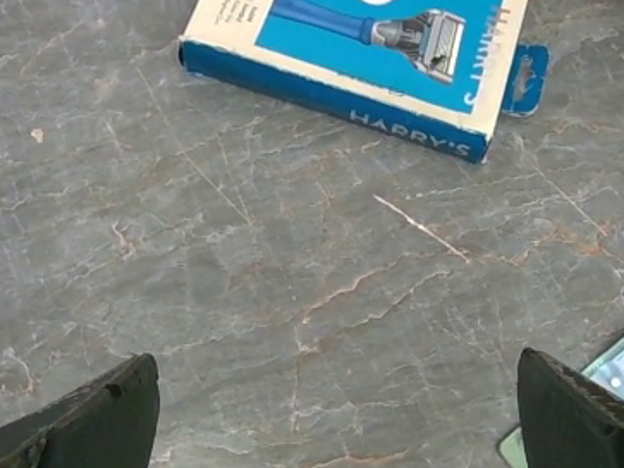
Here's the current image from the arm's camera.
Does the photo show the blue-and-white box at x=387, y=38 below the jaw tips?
No.

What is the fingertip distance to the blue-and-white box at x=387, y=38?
12.0 inches in a straight line.

